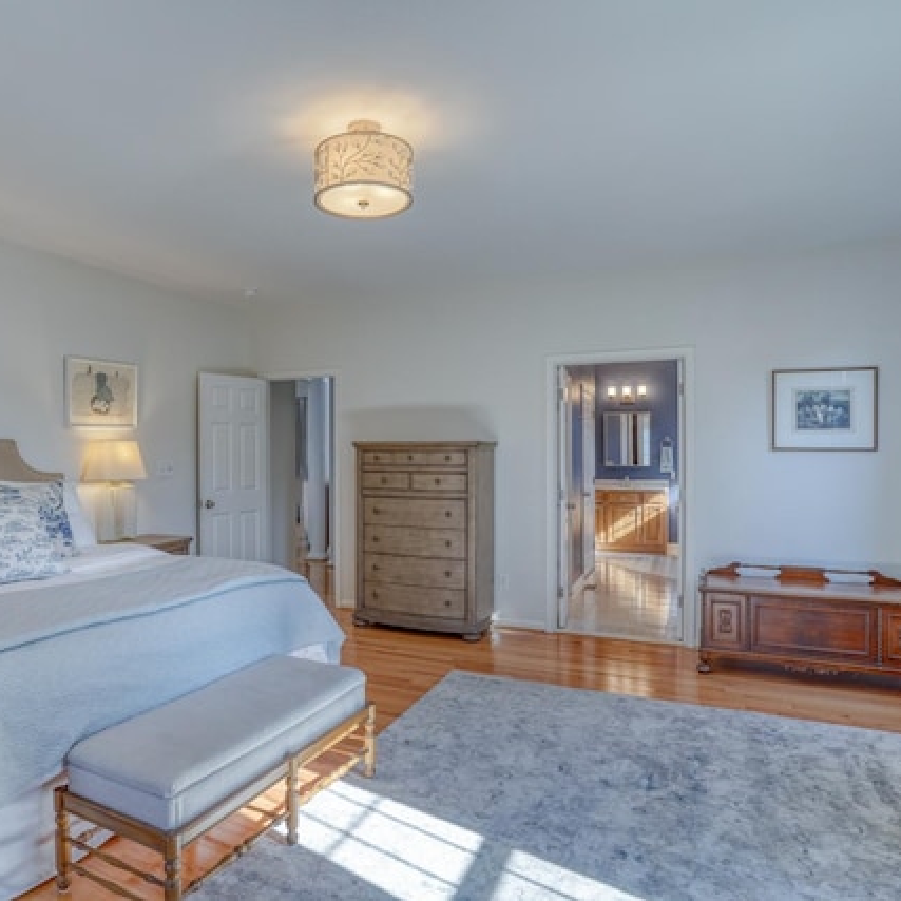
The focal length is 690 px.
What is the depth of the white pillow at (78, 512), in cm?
370.1
